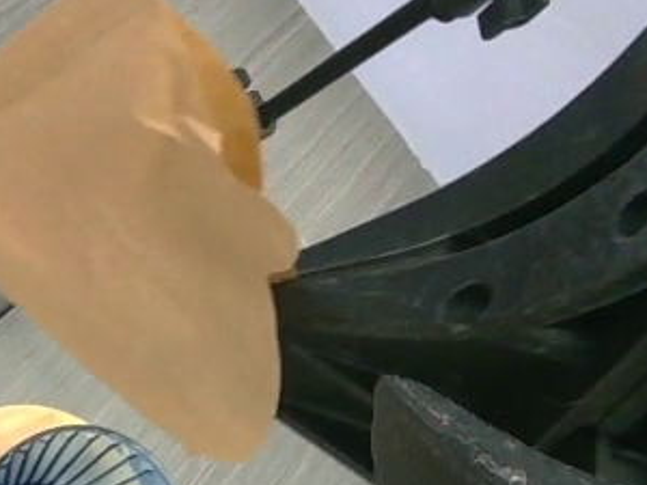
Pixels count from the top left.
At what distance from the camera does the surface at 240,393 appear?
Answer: 198mm.
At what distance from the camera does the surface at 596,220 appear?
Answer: 153mm.
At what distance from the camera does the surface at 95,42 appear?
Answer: 152mm.
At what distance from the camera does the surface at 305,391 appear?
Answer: 204mm.
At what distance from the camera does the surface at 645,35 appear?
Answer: 164mm.
